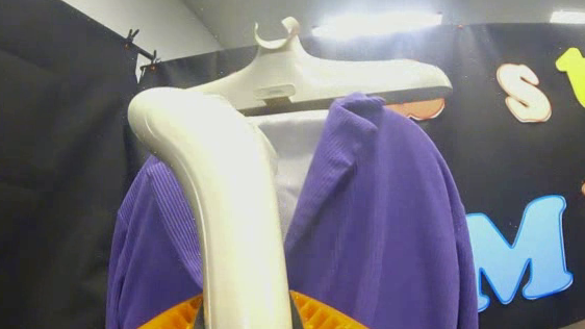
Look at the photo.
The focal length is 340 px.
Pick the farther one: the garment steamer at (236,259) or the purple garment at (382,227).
purple garment
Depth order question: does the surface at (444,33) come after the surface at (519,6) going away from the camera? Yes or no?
no
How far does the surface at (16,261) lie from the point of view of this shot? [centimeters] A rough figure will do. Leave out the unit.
56
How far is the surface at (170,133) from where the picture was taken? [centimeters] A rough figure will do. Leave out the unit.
14
